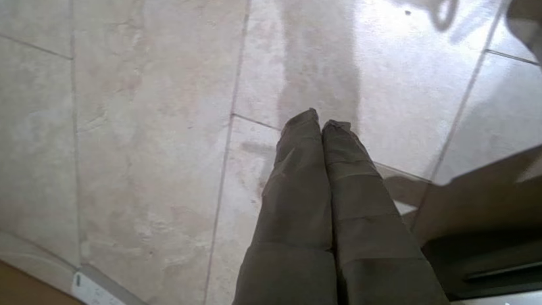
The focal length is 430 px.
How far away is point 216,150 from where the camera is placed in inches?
30.50

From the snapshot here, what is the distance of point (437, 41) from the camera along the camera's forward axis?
22.25 inches

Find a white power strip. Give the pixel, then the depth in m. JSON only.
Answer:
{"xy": [107, 300], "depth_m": 1.025}

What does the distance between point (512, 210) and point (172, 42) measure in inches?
23.45

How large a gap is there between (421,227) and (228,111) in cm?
37.1

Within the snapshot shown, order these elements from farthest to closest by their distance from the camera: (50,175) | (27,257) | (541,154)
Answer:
(27,257) → (50,175) → (541,154)

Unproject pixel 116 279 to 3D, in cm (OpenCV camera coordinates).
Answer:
(-37.2, 30.7, 103.6)

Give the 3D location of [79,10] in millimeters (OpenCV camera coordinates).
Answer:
(-349, -260, 779)

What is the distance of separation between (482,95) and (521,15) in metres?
0.109

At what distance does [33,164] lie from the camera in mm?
999

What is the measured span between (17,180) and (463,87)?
101.0 cm

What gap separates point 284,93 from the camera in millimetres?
680

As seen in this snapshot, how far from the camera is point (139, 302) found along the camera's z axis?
1.020m

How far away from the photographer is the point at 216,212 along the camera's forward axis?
83.0 cm

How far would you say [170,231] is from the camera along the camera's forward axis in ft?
2.945

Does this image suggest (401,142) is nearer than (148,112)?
Yes

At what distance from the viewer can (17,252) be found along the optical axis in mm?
1167

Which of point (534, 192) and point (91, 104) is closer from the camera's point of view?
point (534, 192)
